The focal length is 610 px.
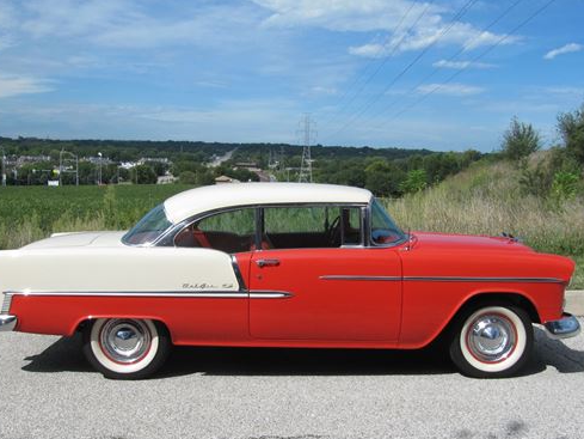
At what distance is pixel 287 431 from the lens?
3.56m

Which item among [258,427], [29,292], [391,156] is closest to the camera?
[258,427]

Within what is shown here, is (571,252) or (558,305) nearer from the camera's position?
(558,305)

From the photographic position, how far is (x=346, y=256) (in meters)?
4.28

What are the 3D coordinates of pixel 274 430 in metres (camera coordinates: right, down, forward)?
(-0.11, 1.24, 3.58)

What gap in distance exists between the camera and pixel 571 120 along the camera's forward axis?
30.4 metres

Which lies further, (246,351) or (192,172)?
(192,172)

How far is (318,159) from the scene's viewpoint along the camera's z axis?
5211 cm

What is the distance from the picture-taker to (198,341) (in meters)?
4.35

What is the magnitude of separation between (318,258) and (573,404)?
76.3 inches

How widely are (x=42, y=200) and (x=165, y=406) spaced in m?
45.5

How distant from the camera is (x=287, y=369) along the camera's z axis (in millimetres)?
4661

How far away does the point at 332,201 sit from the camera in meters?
4.47

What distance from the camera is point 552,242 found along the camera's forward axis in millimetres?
9783

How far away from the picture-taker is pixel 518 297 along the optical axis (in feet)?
14.6

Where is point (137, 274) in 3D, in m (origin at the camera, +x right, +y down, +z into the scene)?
(-1.08, 0.38, 4.24)

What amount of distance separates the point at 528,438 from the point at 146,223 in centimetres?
299

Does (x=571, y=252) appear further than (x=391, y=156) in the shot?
No

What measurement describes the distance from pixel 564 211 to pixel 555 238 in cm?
187

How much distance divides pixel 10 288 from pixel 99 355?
0.78 m

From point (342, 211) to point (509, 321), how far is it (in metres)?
1.46

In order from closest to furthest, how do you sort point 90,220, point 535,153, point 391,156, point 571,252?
1. point 571,252
2. point 90,220
3. point 535,153
4. point 391,156

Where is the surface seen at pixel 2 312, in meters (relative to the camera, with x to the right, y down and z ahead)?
(-2.03, 0.66, 4.26)
